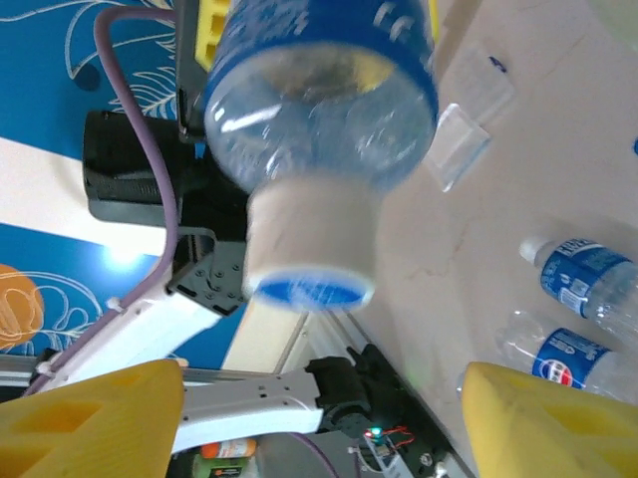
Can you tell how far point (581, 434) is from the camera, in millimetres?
66 mm

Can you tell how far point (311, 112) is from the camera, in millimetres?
88 mm

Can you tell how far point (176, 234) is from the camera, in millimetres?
266 mm

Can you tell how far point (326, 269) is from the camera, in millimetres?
75 mm

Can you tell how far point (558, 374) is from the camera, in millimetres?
335 mm

